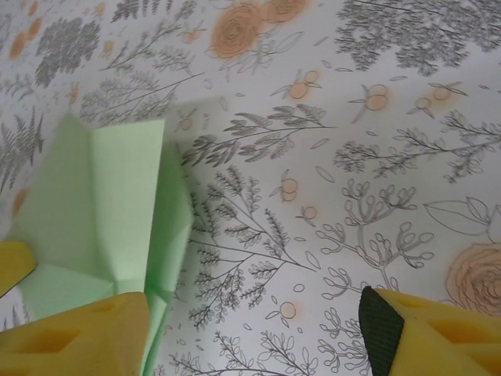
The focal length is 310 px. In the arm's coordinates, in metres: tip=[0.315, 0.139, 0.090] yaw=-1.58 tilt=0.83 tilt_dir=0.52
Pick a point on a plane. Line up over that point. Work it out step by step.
Plane: pixel (102, 204)
Spot straight below the gripper: (328, 287)
Gap right in the picture ≈ -0.114 m
Gap up in the picture ≈ 0.048 m
Picture right, in the arm's axes = (cos(yaw), sin(yaw)) = (cos(-1.58), sin(-1.58)) = (-0.009, -1.000)
Picture up, in the arm's axes = (-sin(yaw), cos(yaw)) = (1.000, -0.009)
Move = gap right × picture right + gap up × picture up = -0.114 × (-0.009, -1.000) + 0.048 × (1.000, -0.009) = (0.049, 0.114) m
Goal = tip + move = (0.315, 0.139) + (0.049, 0.114) = (0.364, 0.253) m
Distance to move = √(0.049² + 0.114²) = 0.124 m
Lined up before the move (within 0.02 m)? 0.124 ≥ 0.02, so no
